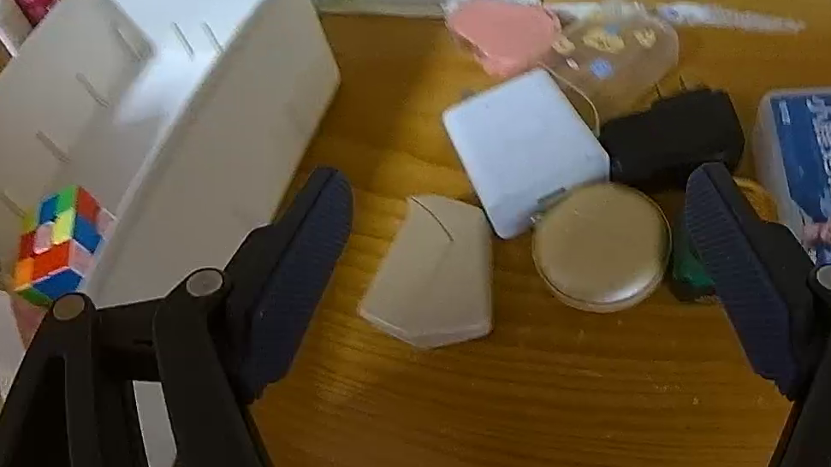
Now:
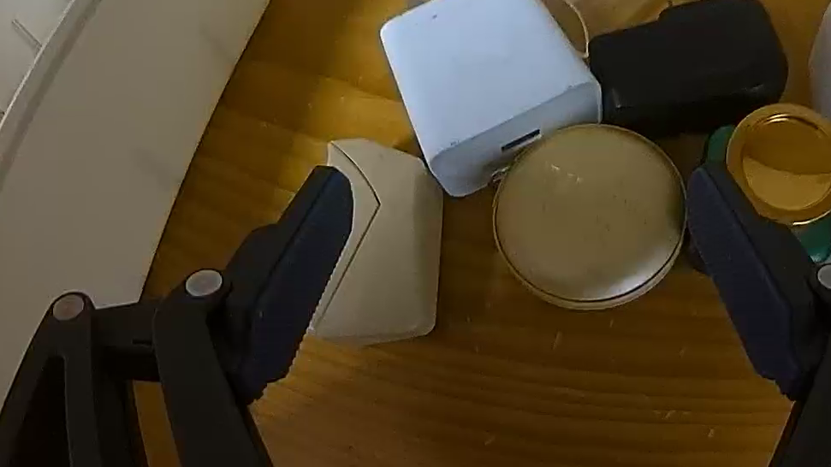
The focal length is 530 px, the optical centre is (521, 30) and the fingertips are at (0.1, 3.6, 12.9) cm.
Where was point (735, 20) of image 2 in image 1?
[706, 107]
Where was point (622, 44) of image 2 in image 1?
[623, 125]
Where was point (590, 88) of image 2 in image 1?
[601, 158]
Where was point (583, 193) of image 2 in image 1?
[597, 230]
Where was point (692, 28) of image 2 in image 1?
[674, 113]
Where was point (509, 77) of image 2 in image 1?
[543, 150]
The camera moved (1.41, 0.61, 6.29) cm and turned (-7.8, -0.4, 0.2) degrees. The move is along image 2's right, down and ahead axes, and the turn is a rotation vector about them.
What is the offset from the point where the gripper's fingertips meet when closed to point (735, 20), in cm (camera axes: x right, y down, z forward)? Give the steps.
Match in image 1: (706, 107)
Lens distortion: small
Corrected for the turn = (706, 107) rotated by (7.8, 0.4, -0.2) degrees = (708, 34)
Parallax in x = 708 - 735 = -27 px
Pixels from centre = 708 - 521 = 187 px
Depth = (focal length × move right - pixels from centre × move ahead) / parallax = (530 × 1.41 - 187 × 6.29) / (-27) = (747.3 - 1176.23) / (-27) = -428.93 / (-27) = 15.9 cm
Right of the camera ≈ 6.9 cm
Down from the camera ≈ -0.3 cm
Offset = (right, down, depth) - fingertips = (6.9, -0.3, 15.9) - (0.1, 3.6, 12.9) = (6.8, -3.9, 3.0) cm
If I closed now, would that point be between the fingertips? no
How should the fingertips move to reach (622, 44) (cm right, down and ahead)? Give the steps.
Match in image 1: (623, 125)
Lens distortion: small
Corrected for the turn = (623, 125) rotated by (7.8, 0.4, -0.2) degrees = (626, 52)
Parallax in y = 52 - 44 = 8 px, too small to triangulate
Estimated depth ≈ 15.7 cm
Right of the camera = (x - centre x) × depth / focal length = (622 - 521) × 15.7 / 530 = 3.0 cm
Down from the camera = (y - centre y) × depth / focal length = (44 - 30) × 15.7 / 530 = 0.4 cm
Offset = (right, down, depth) - fingertips = (3.0, 0.4, 15.7) - (0.1, 3.6, 12.9) = (2.9, -3.2, 2.8) cm
If I closed now, would that point be between the fingertips? no
